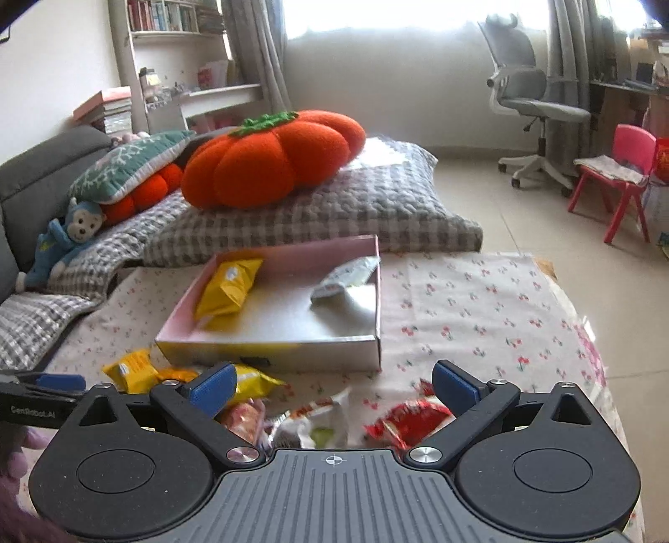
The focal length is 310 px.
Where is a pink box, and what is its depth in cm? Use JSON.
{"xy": [289, 347], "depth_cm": 28.7}
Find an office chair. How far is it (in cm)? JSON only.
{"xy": [535, 105], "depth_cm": 112.6}
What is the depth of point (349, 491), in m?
0.047
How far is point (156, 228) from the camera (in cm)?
65.8
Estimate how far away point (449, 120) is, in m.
1.868
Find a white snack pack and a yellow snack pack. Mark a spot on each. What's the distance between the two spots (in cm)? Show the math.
White snack pack: pixel (347, 276), depth ≈ 36.1 cm
Yellow snack pack: pixel (230, 284), depth ≈ 39.9 cm
Difference across the image ≈ 15.4 cm
Depth difference = 39.9 - 36.1 = 3.8 cm
Distance = √(difference across the image² + depth difference²) = √(15.4² + 3.8²) = 15.9 cm
